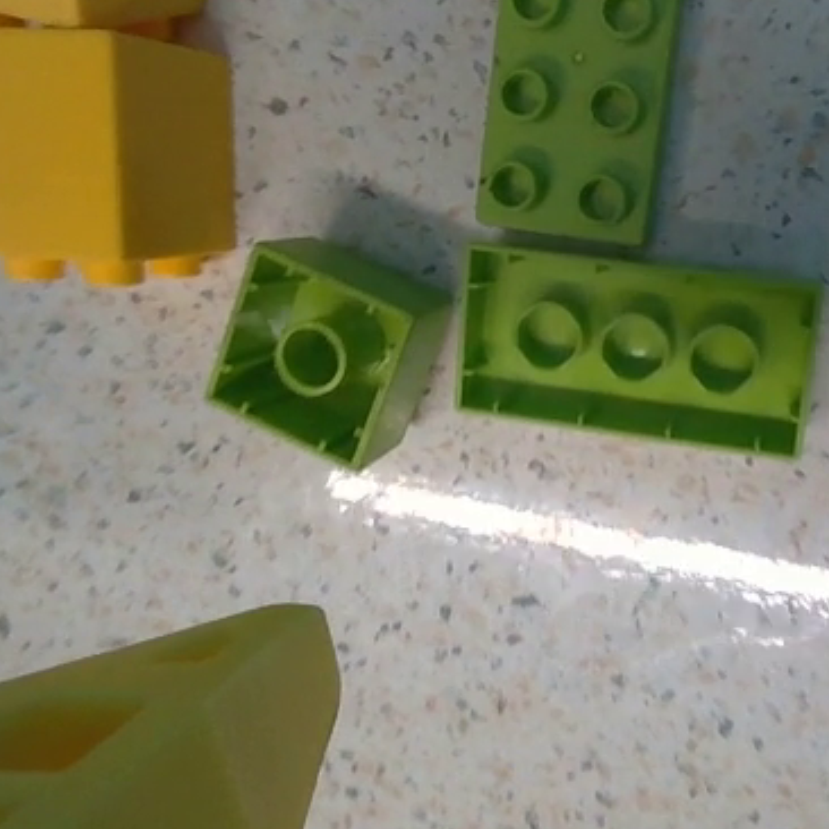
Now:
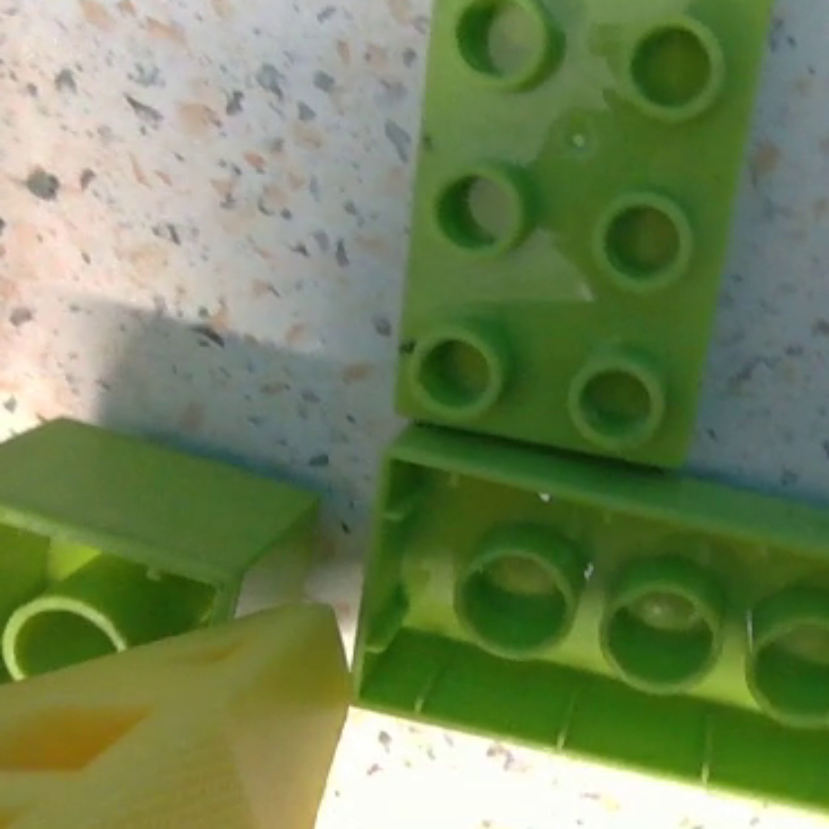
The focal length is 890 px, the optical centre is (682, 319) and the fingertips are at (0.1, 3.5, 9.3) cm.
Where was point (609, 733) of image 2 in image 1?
[609, 416]
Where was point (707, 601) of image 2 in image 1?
[660, 323]
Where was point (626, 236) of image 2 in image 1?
[603, 105]
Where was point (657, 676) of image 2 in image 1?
[636, 375]
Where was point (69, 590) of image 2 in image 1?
[318, 317]
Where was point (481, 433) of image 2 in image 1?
[524, 230]
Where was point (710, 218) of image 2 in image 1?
[649, 94]
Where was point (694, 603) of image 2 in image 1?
[654, 327]
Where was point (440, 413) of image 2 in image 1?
[502, 212]
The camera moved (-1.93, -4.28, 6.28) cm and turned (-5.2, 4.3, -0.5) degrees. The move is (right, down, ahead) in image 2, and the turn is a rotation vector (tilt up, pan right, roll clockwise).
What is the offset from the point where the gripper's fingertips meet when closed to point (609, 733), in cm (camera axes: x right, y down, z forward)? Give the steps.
In image 1: (609, 416)
Lens distortion: small
Corrected for the turn = (609, 416) rotated by (5.2, -4.3, 0.5) degrees = (541, 334)
Parallax in y = 334 − 733 = -399 px
Pixels from centre = 334 − 319 = 15 px
Depth = (focal length × move down − pixels from centre × move ahead) ÷ parallax = (890 × (-4.28) − 15 × 6.28) ÷ (-399) = (-3809.2 − 94.2) ÷ (-399) = -3903.4 ÷ (-399) = 9.8 cm
Right of the camera = (x − centre x) × depth ÷ focal length = (609 − 682) × 9.8 ÷ 890 = -0.8 cm
Down from the camera = (y − centre y) × depth ÷ focal length = (733 − 319) × 9.8 ÷ 890 = 4.6 cm
From the fingertips = (right, down, depth) − fingertips = (-0.8, 4.6, 9.8) − (0.1, 3.5, 9.3) = (-0.9, 1.1, 0.5) cm
Would closing now pinch that exact spot? maybe
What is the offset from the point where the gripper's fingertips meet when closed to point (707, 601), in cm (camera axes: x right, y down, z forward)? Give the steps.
In image 1: (660, 323)
Lens distortion: small
Corrected for the turn = (660, 323) rotated by (5.2, -4.3, 0.5) degrees = (593, 241)
Parallax in y = 241 − 601 = -360 px
Pixels from centre = 241 − 319 = -78 px
Depth = (focal length × move down − pixels from centre × move ahead) ÷ parallax = (890 × (-4.28) − (-78) × 6.28) ÷ (-360) = (-3809.2 − (-489.84)) ÷ (-360) = -3319.36 ÷ (-360) = 9.2 cm
Right of the camera = (x − centre x) × depth ÷ focal length = (707 − 682) × 9.2 ÷ 890 = 0.3 cm
Down from the camera = (y − centre y) × depth ÷ focal length = (601 − 319) × 9.2 ÷ 890 = 2.9 cm
From the fingertips = (right, down, depth) − fingertips = (0.3, 2.9, 9.2) − (0.1, 3.5, 9.3) = (0.2, -0.6, -0.1) cm
Would closing now pinch that exact spot? yes
